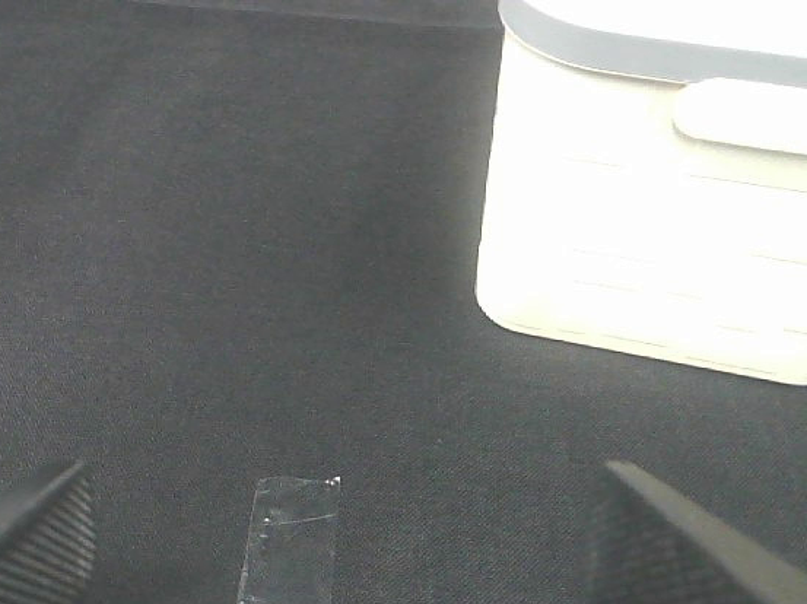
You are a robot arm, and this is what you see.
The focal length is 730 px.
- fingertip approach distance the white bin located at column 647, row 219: 241 millimetres
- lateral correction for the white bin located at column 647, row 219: right
